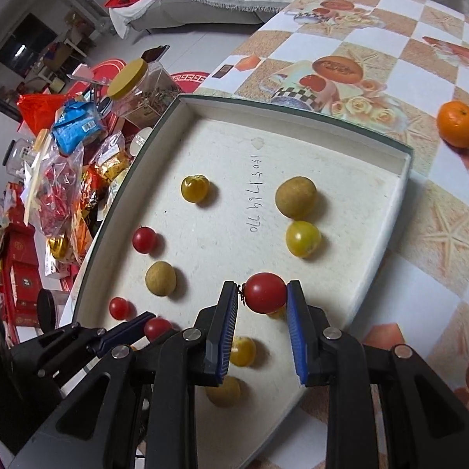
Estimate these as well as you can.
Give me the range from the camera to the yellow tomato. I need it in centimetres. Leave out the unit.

14.2

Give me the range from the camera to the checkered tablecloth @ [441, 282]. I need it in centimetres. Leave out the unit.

12.6

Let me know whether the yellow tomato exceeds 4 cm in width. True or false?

False

